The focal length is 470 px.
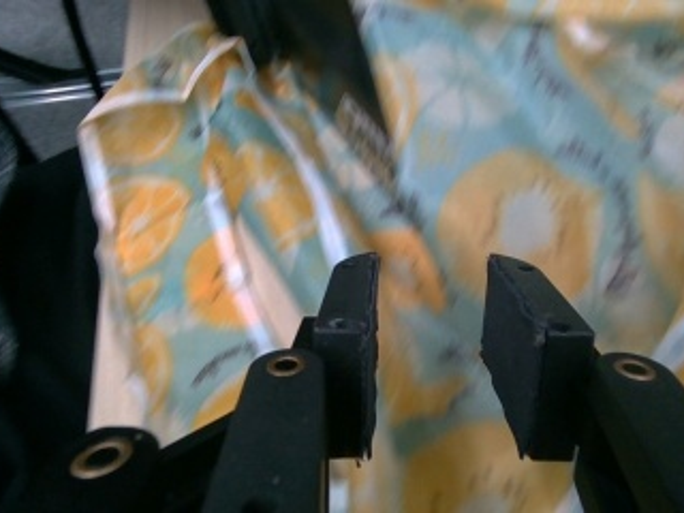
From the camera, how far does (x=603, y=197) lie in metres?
0.191

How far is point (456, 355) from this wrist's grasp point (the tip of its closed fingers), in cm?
7.6

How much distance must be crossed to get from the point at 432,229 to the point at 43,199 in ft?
0.766

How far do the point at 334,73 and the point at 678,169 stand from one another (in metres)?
0.163

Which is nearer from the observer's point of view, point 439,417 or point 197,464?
point 197,464

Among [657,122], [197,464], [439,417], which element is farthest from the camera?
[657,122]

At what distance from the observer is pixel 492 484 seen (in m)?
0.155

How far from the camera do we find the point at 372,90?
0.213 m

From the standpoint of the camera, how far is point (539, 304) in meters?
0.078

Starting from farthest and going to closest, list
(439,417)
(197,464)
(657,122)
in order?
(657,122), (439,417), (197,464)

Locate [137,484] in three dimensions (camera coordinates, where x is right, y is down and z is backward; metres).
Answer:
(-0.022, 0.025, -0.053)

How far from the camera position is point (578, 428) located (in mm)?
72

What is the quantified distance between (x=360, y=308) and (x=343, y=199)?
13.5cm

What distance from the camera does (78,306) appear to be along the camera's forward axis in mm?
269

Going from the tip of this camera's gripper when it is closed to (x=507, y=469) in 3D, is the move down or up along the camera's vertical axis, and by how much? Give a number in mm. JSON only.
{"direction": "down", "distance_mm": 67}

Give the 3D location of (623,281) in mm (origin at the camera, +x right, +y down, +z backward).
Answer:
(113, 10, -177)

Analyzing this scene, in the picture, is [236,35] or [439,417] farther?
[236,35]

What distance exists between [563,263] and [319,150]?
12.2 centimetres

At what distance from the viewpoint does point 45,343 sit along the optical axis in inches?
10.36

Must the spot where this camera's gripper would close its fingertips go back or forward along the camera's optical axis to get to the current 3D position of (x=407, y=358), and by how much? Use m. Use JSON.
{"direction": "forward", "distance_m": 0.066}

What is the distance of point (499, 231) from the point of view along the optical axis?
0.191 m

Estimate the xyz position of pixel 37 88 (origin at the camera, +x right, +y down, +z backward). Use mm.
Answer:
(-757, -420, -1232)

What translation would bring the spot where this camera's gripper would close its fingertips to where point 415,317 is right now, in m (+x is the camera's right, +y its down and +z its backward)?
(0.010, 0.018, -0.072)

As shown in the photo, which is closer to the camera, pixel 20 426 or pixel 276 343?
pixel 276 343

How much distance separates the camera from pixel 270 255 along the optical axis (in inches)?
8.03

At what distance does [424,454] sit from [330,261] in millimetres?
83

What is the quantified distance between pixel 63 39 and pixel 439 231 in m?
1.459
